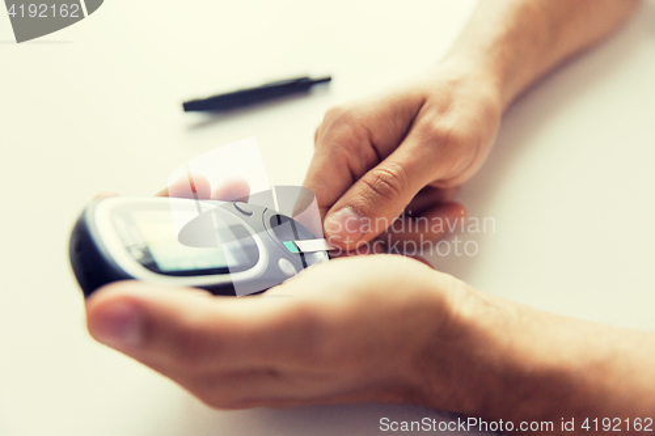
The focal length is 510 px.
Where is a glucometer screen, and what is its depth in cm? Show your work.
Position in the image: (180, 255)
Opposite edges: (117, 229), (257, 259)
Span in the image = sqrt((257 - 117)**2 + (259 - 229)**2) = 143 px
Real span ~ 4.9 cm
Distance from the camera = focal length * real span / span in the image = 510 * 4.9 / 143 = 17.5 cm
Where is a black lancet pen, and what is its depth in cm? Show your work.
Position in the image: (253, 94)
Opposite edges: (185, 109), (330, 79)
Span in the image = sqrt((330 - 185)**2 + (109 - 79)**2) = 148 px
Real span ~ 9.5 cm
Distance from the camera = focal length * real span / span in the image = 510 * 9.5 / 148 = 32.7 cm
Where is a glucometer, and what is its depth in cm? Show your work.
Position in the image: (190, 244)
Opposite edges: (72, 241), (329, 246)
Span in the image = sqrt((329 - 72)**2 + (246 - 241)**2) = 257 px
Real span ~ 9.1 cm
Distance from the camera = focal length * real span / span in the image = 510 * 9.1 / 257 = 18.1 cm
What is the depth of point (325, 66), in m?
0.347
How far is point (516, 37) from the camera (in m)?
0.306
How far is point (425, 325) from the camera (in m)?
0.191
